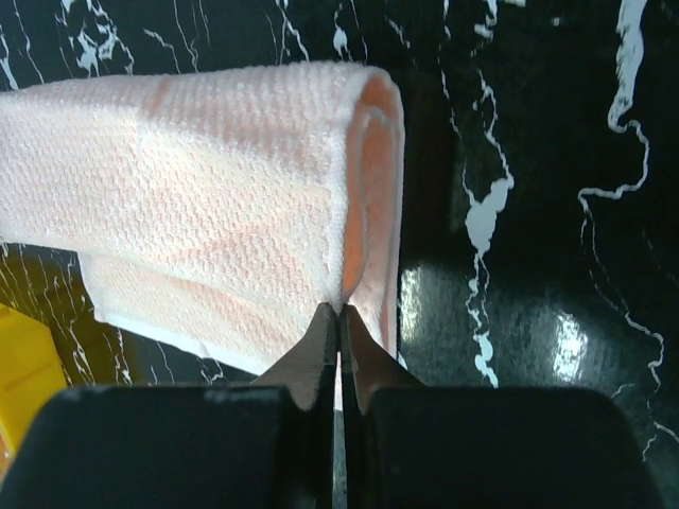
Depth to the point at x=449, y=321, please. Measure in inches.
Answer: roughly 6.7 in
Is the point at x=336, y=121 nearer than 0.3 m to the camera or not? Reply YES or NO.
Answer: YES
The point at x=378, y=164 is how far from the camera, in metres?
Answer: roughly 0.151 m
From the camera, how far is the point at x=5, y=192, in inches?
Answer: roughly 8.5 in
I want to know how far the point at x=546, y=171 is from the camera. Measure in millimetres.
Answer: roughly 134 mm
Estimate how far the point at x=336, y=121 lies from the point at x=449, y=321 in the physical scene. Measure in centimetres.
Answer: roughly 9.1 cm
